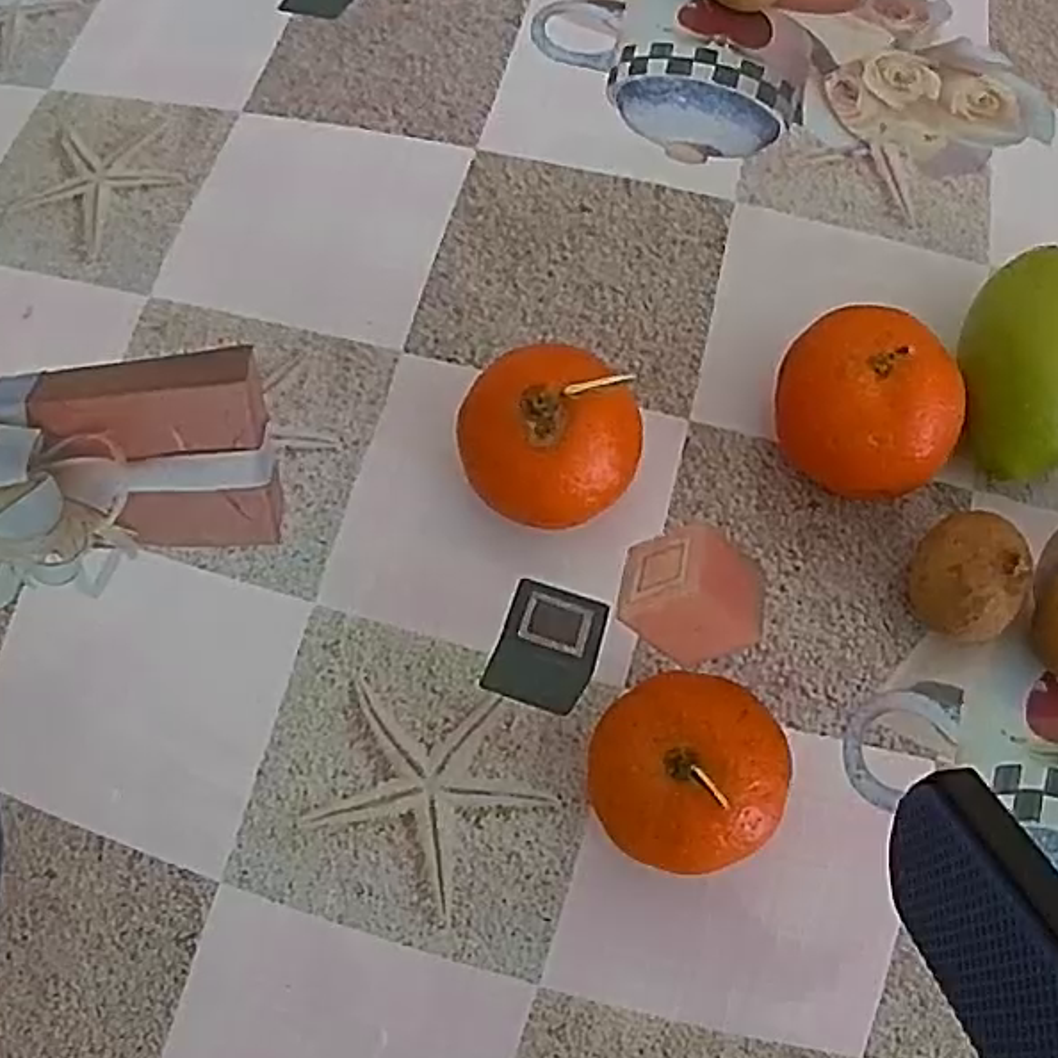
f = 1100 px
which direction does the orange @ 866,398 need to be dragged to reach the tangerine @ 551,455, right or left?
left
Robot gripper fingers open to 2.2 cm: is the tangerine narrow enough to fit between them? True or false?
false
